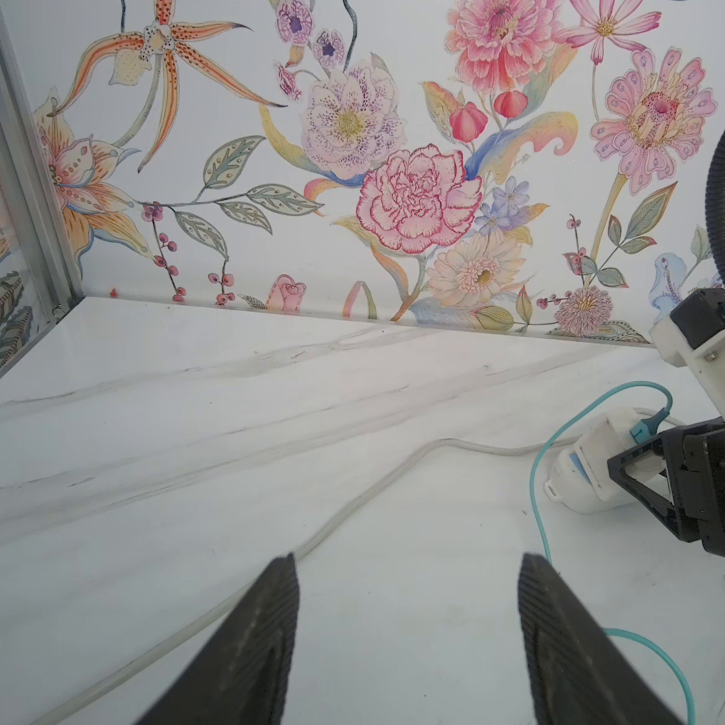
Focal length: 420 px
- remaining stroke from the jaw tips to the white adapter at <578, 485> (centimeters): 20.6
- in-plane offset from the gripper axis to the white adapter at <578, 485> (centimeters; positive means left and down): [-14.4, 17.3]
